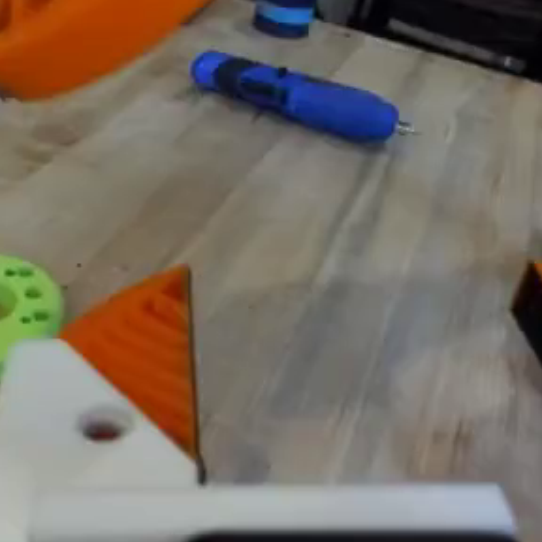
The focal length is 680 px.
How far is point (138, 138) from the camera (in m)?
0.60
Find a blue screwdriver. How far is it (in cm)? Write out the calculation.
Position in the image: (347, 111)
Edges: (190, 69), (413, 130)
Span in the image = sqrt((413 - 190)^2 + (130 - 69)^2) = 231 px
Actual span ≈ 23.8 cm
Distance = focal length * actual span / span in the image = 680 * 23.8 / 231 = 70.1 cm
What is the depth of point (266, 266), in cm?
48.2
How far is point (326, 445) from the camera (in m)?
0.36
